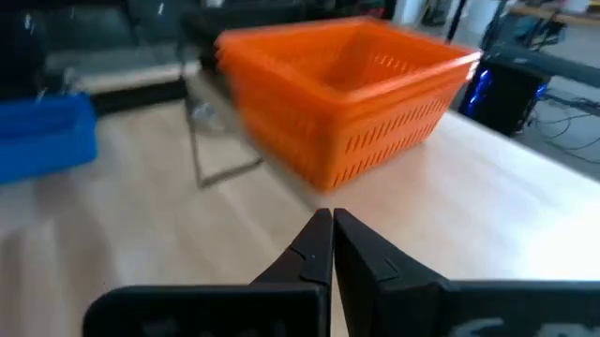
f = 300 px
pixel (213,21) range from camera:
30.1 centimeters
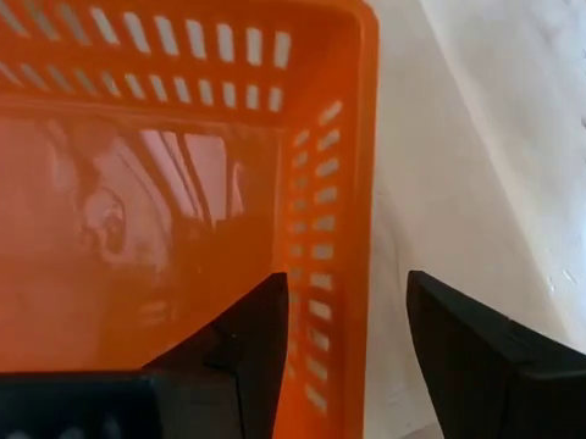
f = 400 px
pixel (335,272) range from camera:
9.7 centimeters
